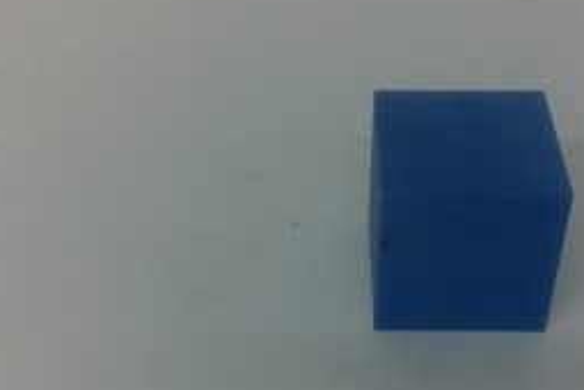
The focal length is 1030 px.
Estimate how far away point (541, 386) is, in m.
0.28
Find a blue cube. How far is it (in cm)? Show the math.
Location: (468, 177)
Edges: (470, 92), (470, 329)
Apparent size = 329 - 92 = 237 px
True size ≈ 6.5 cm
Depth = focal length × true size / apparent size = 1030 × 6.5 / 237 = 28.2 cm
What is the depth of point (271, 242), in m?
0.32
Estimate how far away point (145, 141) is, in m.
0.36
